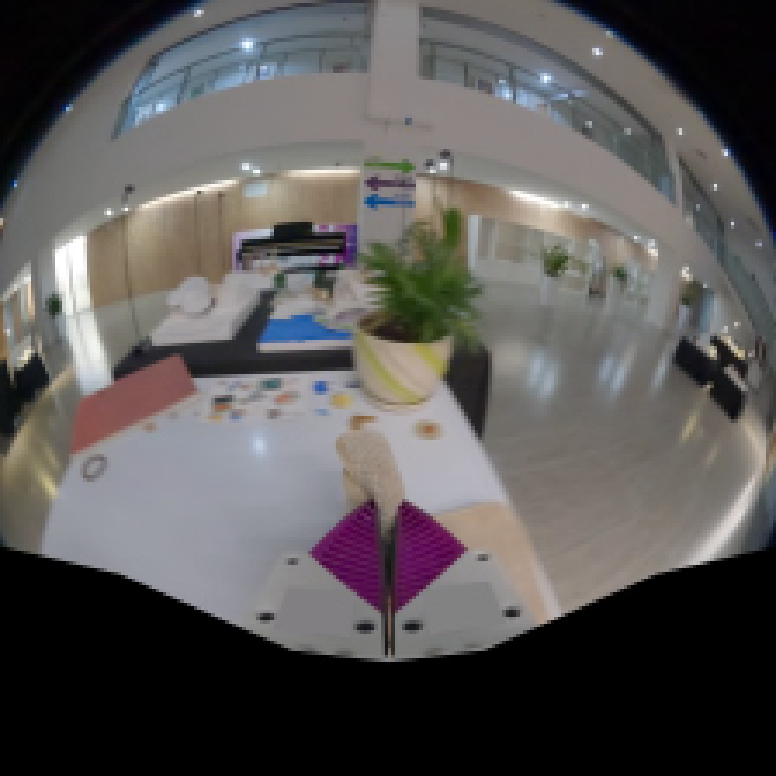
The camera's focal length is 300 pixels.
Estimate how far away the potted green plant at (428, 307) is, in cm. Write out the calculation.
True size ≈ 15.7 cm
Endpoints: (380, 305), (477, 311)
Size in pixels = √((477 - 380)² + (311 - 305)²) = 97 px
Distance from the camera = focal length × true size / size in pixels = 300 × 15.7 / 97 = 48.6 cm
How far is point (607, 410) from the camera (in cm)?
205.3
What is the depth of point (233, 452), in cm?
43.7
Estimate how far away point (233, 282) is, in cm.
104.6
